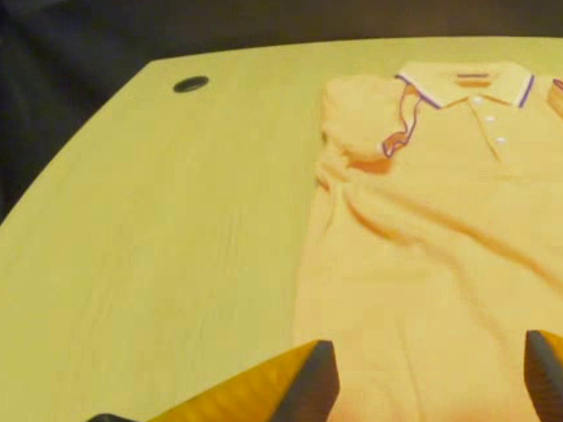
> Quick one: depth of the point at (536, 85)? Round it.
Maybe 45 centimeters.
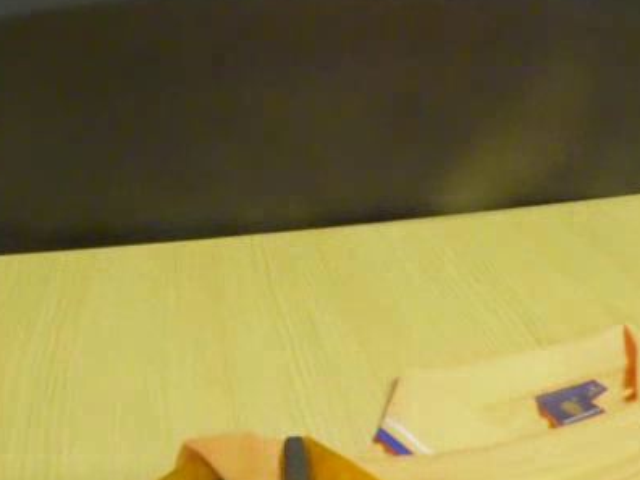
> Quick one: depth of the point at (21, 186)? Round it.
Maybe 29 centimeters.
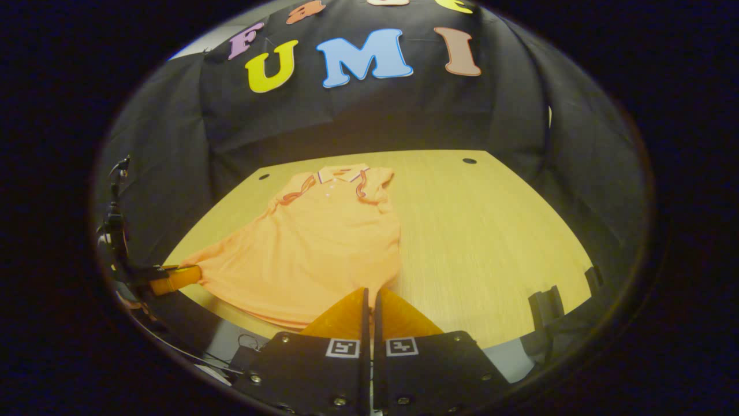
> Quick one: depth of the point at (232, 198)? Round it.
Maybe 60 centimeters.
